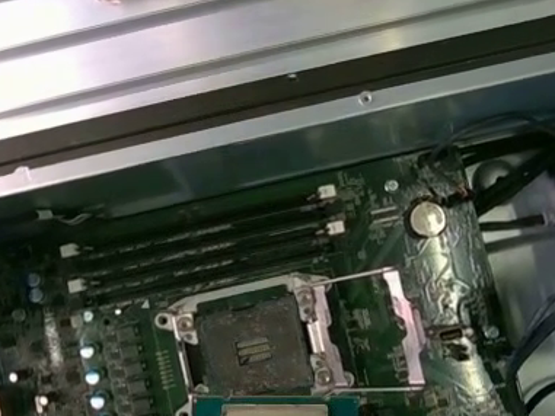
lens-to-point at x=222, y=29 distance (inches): 14.6
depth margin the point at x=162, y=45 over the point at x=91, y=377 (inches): 2.2
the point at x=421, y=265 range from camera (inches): 13.2
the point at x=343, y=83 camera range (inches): 7.5
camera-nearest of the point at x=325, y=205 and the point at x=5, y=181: point at x=5, y=181
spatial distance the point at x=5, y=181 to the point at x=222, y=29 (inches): 8.7
